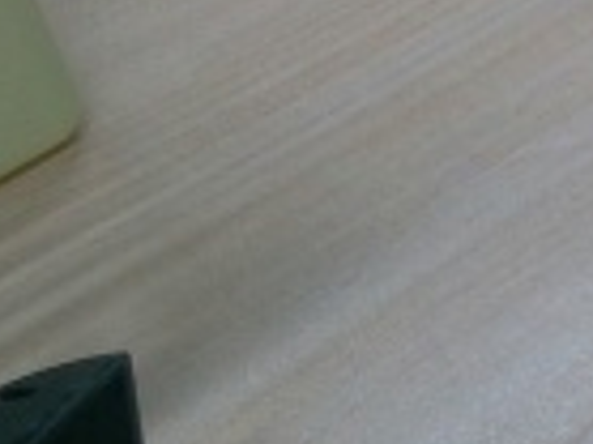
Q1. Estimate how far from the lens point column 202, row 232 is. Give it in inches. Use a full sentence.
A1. Point column 202, row 232 sits 4.9 inches from the camera.

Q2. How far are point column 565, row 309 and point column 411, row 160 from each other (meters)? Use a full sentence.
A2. The estimated distance from point column 411, row 160 to point column 565, row 309 is 0.031 meters.

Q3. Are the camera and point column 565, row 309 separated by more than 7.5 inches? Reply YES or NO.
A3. NO

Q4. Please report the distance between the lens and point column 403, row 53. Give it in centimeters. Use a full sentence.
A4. Point column 403, row 53 lies at roughly 14.0 centimeters from the camera.

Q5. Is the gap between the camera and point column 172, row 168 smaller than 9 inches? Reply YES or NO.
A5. YES

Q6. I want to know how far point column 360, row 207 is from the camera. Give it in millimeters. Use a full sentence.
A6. In this image, the depth of point column 360, row 207 is roughly 123 millimeters.

